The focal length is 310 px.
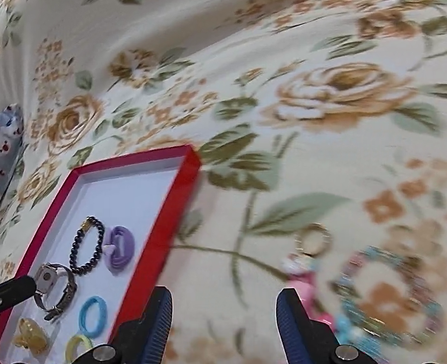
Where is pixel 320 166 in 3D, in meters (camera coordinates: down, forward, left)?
(-0.014, 0.237, -0.078)

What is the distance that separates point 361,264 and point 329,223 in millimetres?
40

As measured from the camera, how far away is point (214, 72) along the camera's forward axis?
0.439m

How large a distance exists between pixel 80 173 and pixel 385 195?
1.252 feet

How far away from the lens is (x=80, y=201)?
1.265 feet

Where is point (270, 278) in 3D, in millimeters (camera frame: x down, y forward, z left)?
(64, 195, -32)

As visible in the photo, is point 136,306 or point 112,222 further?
point 112,222

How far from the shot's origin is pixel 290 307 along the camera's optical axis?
0.330 ft

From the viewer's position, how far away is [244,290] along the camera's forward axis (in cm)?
19.8

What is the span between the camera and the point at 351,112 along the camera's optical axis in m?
0.255

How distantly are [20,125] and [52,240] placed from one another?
53.4 centimetres

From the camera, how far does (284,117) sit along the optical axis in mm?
300

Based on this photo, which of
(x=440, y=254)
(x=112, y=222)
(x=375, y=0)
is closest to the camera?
(x=440, y=254)

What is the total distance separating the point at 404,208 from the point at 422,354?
9.7 cm

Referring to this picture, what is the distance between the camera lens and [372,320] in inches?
5.61

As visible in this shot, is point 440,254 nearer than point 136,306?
Yes

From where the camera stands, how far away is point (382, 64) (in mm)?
279

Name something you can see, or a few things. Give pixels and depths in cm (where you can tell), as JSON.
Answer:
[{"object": "gold clip", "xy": [30, 335], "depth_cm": 23.4}, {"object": "pink keychain", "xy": [306, 272], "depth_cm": 18.5}, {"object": "tray", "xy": [182, 203], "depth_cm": 27.8}, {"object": "multicoloured bead bracelet", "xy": [388, 297]}]
